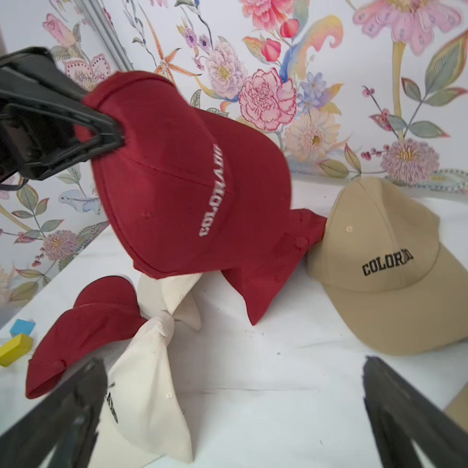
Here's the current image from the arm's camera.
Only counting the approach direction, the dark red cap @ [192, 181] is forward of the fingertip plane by 4.2 inches.
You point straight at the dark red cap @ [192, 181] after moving 1.1 inches to the left and 1.3 inches up.
